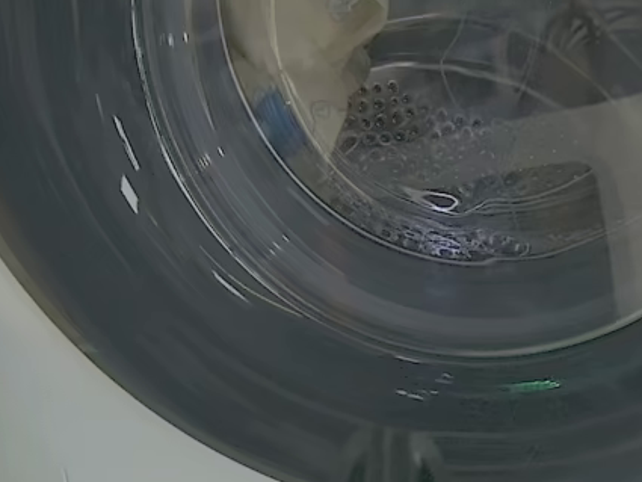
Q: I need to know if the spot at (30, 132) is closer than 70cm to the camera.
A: Yep.
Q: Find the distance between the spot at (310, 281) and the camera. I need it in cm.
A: 41.9cm, roughly.
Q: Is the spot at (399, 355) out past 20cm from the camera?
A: Yep.
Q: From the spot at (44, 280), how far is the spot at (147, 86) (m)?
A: My estimate is 0.107m.
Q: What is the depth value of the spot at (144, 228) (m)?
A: Depth: 0.388m.
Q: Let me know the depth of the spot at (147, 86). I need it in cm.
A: Depth: 38.6cm.
